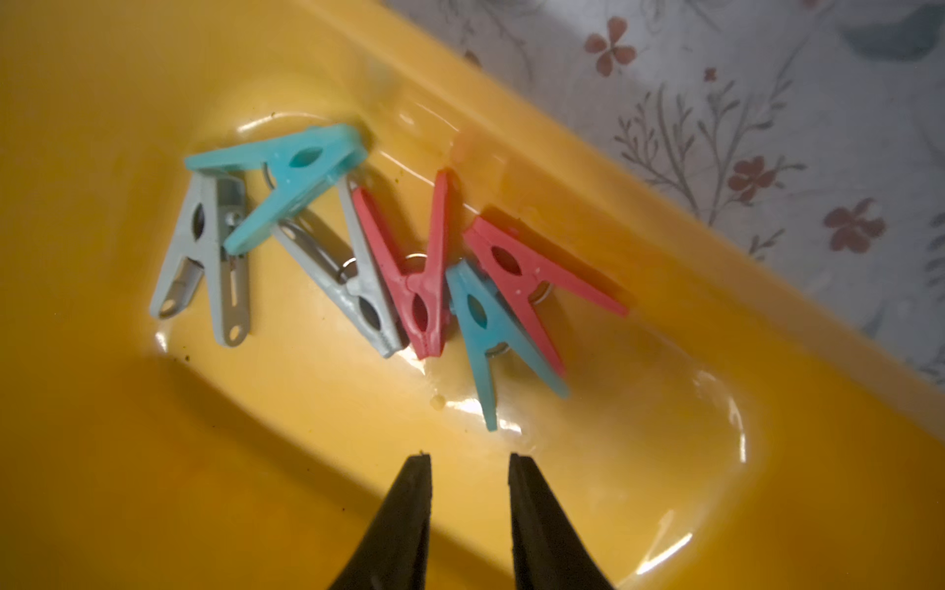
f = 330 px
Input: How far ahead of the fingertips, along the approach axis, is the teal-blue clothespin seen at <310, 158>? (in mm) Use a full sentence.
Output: Counting only the direction the gripper points, the teal-blue clothespin seen at <310, 158> is ahead of the jaw tips by 45 mm.
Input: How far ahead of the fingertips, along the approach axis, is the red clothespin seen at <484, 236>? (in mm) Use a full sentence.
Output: Counting only the direction the gripper points, the red clothespin seen at <484, 236> is ahead of the jaw tips by 32 mm.
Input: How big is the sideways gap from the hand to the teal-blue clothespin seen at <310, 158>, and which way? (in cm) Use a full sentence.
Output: To line the gripper up with the teal-blue clothespin seen at <310, 158>, it needs to move 5.0 cm to the left.
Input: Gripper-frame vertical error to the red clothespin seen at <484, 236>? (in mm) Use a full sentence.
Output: The up/down move of the end effector in its own frame that lines it up with the red clothespin seen at <484, 236> is 57 mm up.
